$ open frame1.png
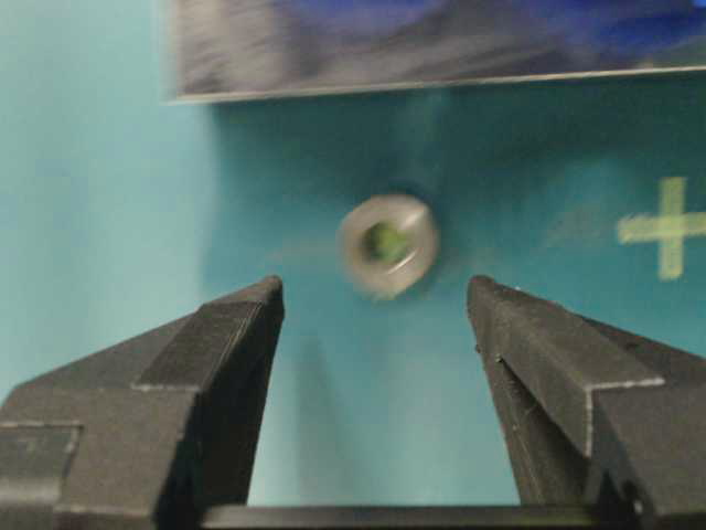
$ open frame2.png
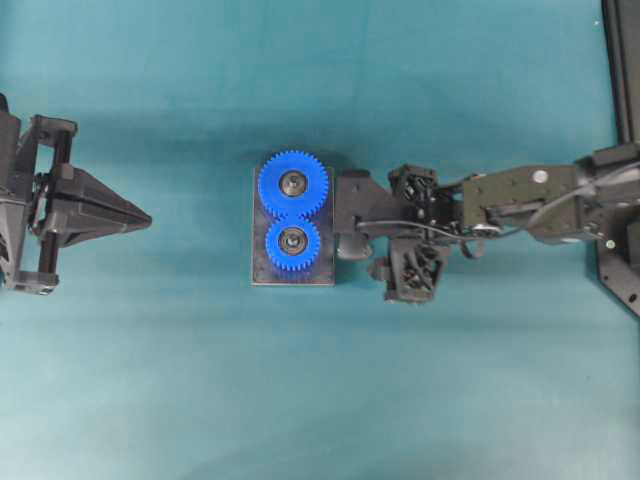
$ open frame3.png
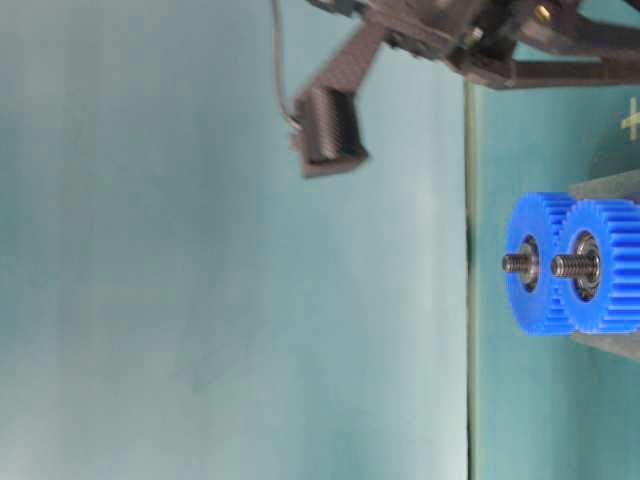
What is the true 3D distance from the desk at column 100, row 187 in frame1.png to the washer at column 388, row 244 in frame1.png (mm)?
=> around 75 mm
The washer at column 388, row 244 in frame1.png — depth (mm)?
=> around 185 mm
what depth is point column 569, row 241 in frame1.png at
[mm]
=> around 186 mm
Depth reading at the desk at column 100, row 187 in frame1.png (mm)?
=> around 185 mm
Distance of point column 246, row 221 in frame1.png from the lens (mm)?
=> around 187 mm
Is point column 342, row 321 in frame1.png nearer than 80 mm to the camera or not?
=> no
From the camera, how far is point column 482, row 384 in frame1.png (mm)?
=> around 193 mm
